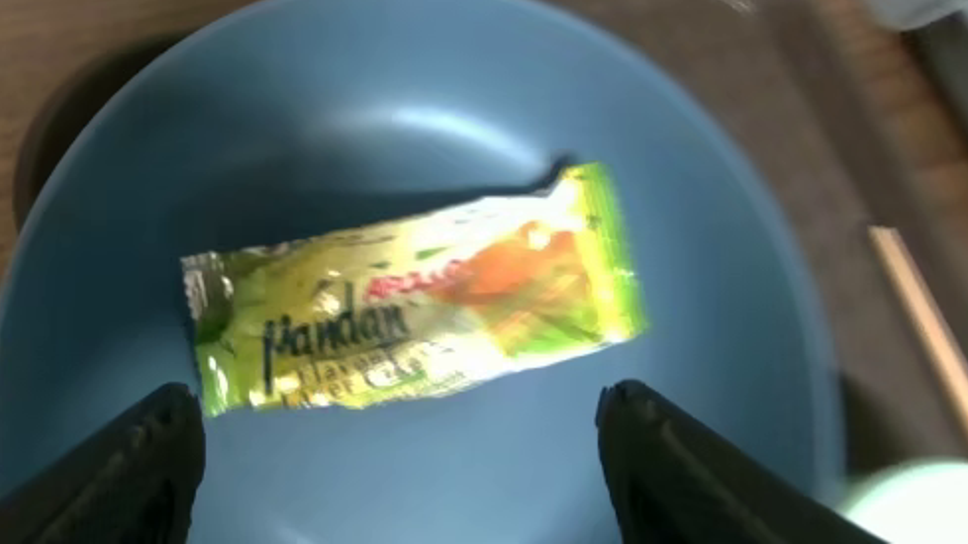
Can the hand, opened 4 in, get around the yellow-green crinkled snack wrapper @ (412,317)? Yes.
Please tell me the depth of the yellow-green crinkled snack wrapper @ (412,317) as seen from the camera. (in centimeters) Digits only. 17.9
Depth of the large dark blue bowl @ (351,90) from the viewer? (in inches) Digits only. 7.8
